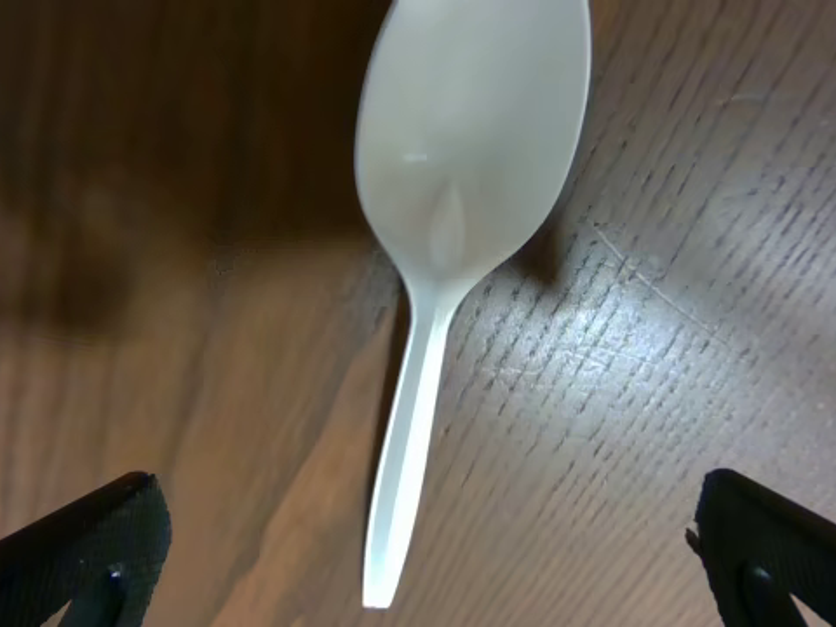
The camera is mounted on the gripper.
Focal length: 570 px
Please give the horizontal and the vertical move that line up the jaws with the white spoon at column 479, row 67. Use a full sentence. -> You point straight at the white spoon at column 479, row 67 after moving 9 mm right and 69 mm up.
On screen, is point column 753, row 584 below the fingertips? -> Yep.
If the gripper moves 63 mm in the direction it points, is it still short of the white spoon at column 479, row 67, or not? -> nope
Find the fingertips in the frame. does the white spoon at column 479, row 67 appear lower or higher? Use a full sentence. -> The white spoon at column 479, row 67 is higher in the frame.
